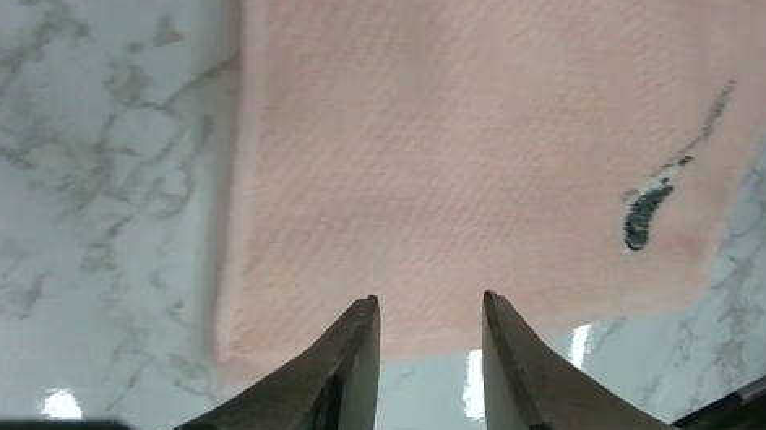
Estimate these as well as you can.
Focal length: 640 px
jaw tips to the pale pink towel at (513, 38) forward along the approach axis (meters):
0.106
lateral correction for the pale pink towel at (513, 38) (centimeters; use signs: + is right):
2.8
